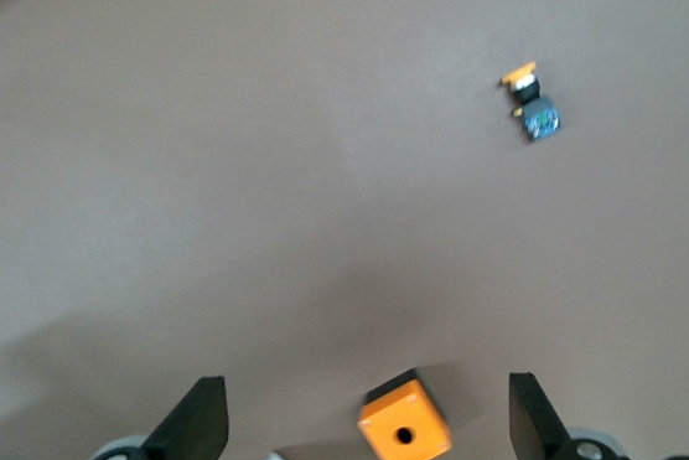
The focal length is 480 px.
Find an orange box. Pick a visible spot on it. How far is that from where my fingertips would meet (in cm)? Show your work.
Where the fingertips would meet: at (367, 383), depth: about 16.4 cm
Orange box: at (400, 420), depth: about 52.4 cm
Ahead = object depth - fingertip depth = 52.4 - 16.4 = 36.0 cm
Right of the fingertips: about 1.2 cm
Down from the fingertips: about 17.3 cm
Distance = sqrt(ahead^2 + right^2 + down^2) = sqrt(36.0^2 + 1.2^2 + 17.3^2) = 40.0 cm
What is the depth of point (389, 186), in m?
0.553
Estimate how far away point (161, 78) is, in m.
0.546
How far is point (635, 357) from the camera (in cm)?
57.0
